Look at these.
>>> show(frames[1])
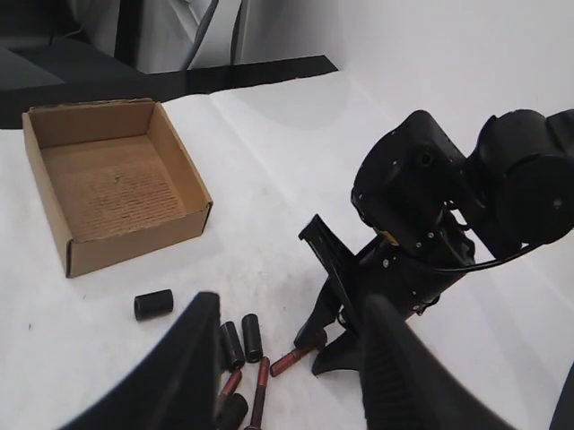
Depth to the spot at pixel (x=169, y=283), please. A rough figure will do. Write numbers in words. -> fifteen inches
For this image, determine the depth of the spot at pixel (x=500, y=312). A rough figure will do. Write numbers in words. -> nineteen inches
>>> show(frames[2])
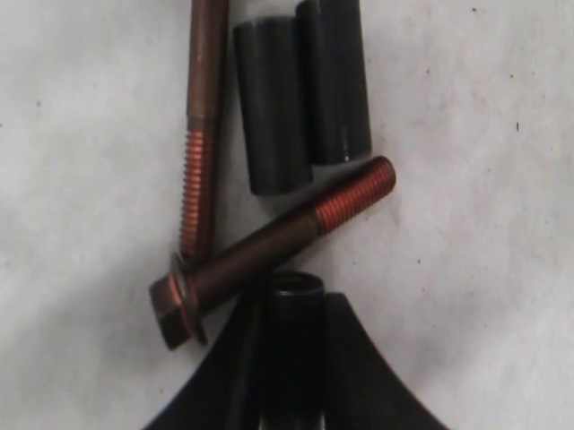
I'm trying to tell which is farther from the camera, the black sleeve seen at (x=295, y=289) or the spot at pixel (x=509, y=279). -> the spot at pixel (x=509, y=279)
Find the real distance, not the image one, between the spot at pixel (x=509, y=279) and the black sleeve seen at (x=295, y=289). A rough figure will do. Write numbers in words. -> three inches
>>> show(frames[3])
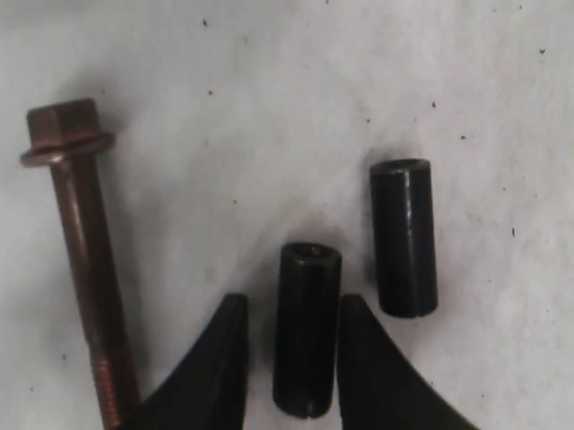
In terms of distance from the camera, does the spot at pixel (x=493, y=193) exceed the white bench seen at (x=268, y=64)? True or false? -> true
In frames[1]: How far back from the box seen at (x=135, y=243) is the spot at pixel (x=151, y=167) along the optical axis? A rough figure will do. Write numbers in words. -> three inches
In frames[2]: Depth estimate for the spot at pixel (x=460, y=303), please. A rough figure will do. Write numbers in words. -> five inches
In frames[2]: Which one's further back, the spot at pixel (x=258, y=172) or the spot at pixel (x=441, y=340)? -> the spot at pixel (x=441, y=340)
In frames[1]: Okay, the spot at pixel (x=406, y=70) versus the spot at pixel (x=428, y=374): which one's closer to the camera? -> the spot at pixel (x=428, y=374)
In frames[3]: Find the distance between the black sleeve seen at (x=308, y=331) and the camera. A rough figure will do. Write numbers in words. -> four inches
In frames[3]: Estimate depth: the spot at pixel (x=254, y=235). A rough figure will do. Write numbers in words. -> five inches
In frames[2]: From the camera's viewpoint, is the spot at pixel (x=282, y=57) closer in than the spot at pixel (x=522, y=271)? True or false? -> true
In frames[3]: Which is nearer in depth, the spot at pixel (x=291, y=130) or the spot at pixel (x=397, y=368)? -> the spot at pixel (x=397, y=368)
